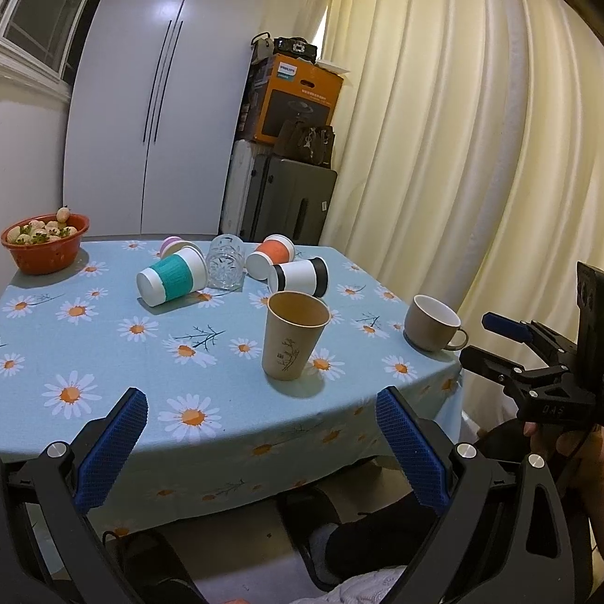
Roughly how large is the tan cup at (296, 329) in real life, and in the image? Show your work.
True span: about 10.3 cm
Edges: (291, 379), (301, 292)
Span in pixels = sqrt((301 - 291)^2 + (379 - 292)^2) = 88 px
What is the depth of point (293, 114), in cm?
128.6
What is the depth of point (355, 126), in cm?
117.8
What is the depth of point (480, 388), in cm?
82.5
